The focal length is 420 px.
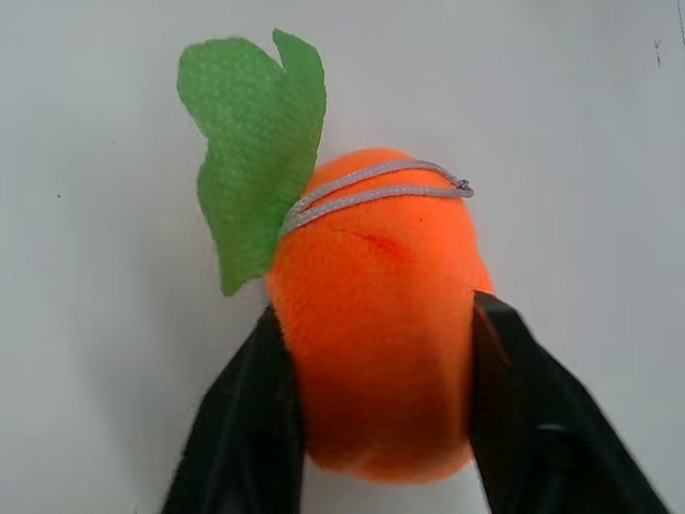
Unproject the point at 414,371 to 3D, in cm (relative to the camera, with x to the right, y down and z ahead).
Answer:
(1.3, 2.0, 7.2)

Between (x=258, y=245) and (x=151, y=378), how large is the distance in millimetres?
50

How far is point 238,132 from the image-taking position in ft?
0.24

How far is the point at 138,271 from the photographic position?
0.10m

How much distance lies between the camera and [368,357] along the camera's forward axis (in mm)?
71

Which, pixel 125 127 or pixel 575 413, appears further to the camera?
pixel 125 127

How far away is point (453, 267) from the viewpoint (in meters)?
0.08

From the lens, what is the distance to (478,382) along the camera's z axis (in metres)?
0.07

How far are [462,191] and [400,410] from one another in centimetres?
5.5

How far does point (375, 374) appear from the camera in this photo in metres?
0.07

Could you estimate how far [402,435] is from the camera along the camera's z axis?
0.240 ft

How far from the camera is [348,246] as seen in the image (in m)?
0.07

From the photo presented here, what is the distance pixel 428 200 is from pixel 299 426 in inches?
1.91

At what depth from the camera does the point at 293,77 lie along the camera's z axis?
3.15 inches

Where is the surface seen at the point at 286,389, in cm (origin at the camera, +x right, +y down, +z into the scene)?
(-0.8, 2.1, 6.6)

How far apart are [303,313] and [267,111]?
1.43 inches

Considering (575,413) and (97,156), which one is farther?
(97,156)

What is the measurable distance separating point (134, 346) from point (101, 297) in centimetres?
1.4

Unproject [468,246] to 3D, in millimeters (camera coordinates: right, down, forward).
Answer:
(28, -2, 89)

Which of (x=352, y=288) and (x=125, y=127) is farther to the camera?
(x=125, y=127)
